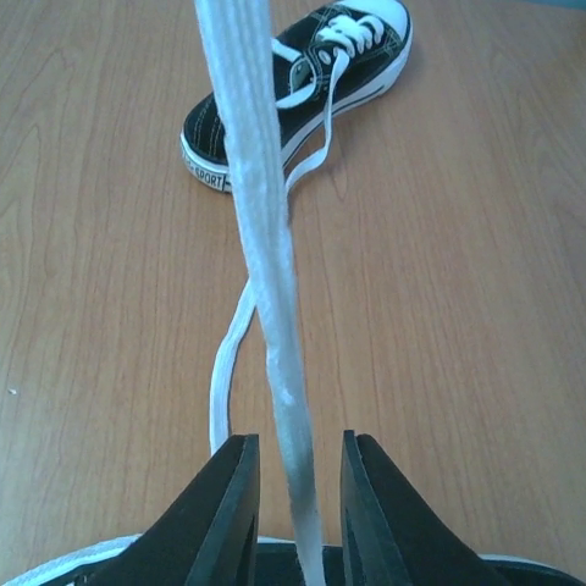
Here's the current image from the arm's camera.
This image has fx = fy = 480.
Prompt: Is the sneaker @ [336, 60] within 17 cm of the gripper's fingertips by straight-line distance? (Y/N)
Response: N

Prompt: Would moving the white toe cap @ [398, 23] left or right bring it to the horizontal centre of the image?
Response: left

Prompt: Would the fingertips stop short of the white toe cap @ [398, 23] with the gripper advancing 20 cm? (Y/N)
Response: Y

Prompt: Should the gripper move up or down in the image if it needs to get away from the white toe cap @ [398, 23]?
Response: down

